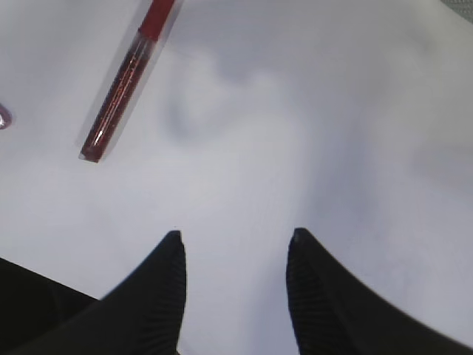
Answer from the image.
Q: Check whether the red glue at (124, 89) lies right of the TCP. Write 1 for yes and 0 for no.
A: 0
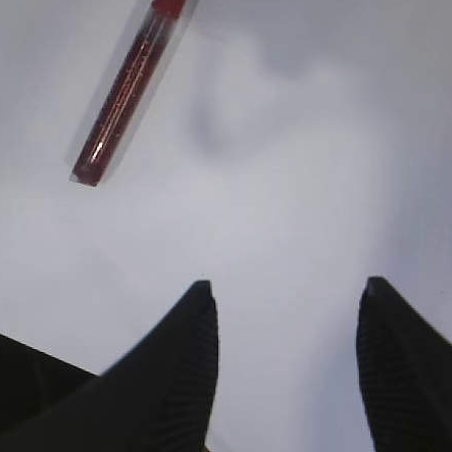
Q: Check whether the red glue pen at (137, 69) lies right of the TCP. Write 1 for yes and 0 for no.
A: 0
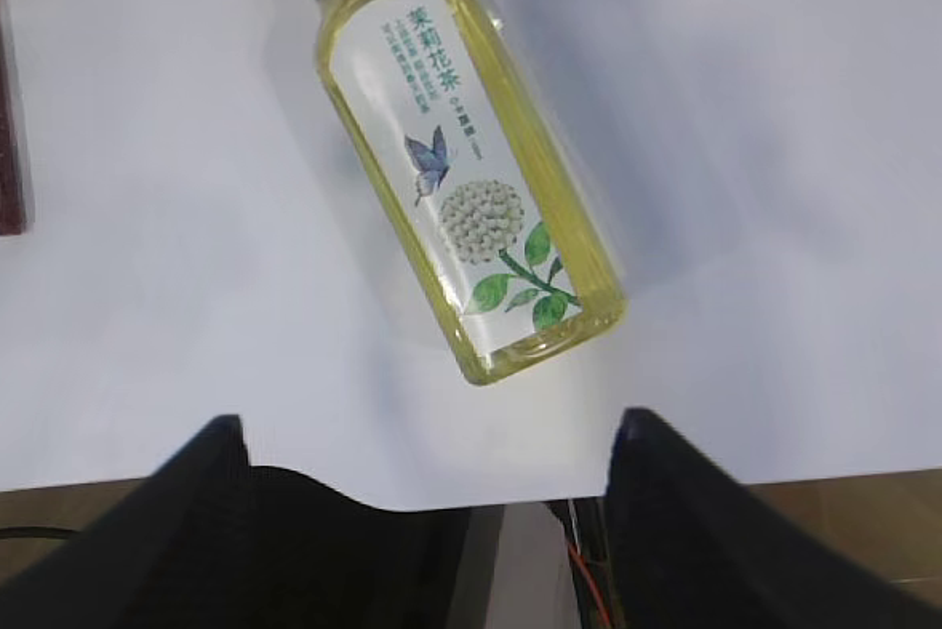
Q: Check whether the bottle lies right of the TCP. Write 1 for yes and 0 for no.
A: 1
